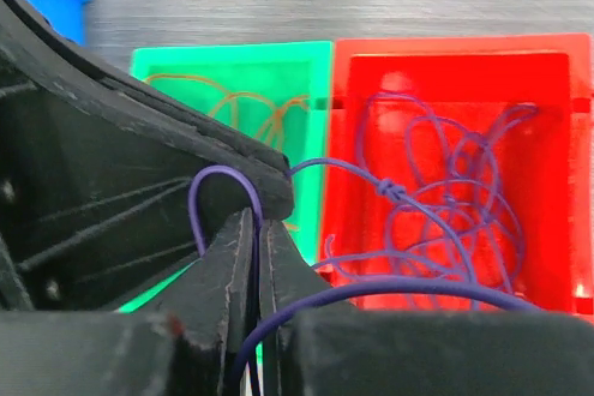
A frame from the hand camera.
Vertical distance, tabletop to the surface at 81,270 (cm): 22.1
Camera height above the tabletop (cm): 33.4
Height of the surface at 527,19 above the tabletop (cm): 0.0
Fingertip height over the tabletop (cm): 19.2
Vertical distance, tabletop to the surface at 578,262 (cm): 7.8
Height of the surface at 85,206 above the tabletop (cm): 22.6
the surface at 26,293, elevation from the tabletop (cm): 23.8
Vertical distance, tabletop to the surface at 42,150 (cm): 24.1
